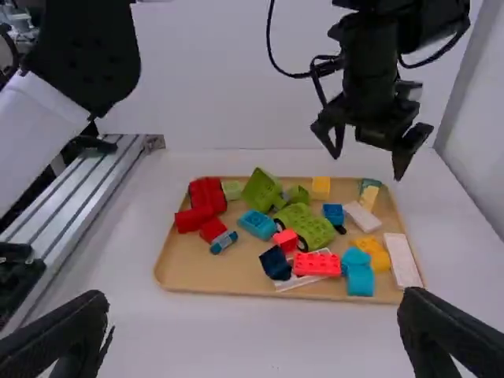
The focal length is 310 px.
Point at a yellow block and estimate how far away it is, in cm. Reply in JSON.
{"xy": [368, 244], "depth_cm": 45.6}
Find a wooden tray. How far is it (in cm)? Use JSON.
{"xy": [186, 267], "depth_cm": 46.2}
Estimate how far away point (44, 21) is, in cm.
18.8
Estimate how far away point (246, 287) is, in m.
0.43
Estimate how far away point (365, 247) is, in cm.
44.9
